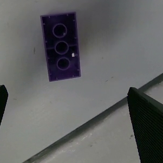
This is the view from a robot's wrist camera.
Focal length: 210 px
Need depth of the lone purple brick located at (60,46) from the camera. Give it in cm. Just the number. 18.7
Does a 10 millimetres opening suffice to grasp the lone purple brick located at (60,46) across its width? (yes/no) no
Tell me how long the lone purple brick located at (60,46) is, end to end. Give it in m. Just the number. 0.059
